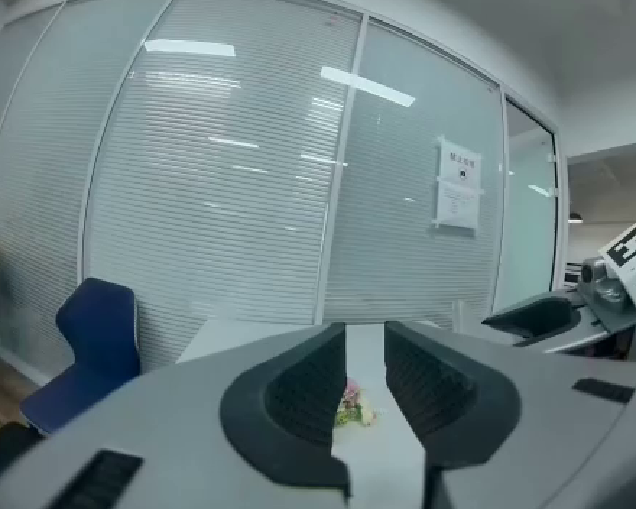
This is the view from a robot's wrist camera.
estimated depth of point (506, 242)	1.052m.
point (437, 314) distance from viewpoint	1.041m.
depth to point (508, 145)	0.984m.
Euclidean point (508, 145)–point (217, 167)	1.706m.
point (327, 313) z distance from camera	0.954m.
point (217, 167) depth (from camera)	0.825m.
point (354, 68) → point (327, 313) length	1.172m.
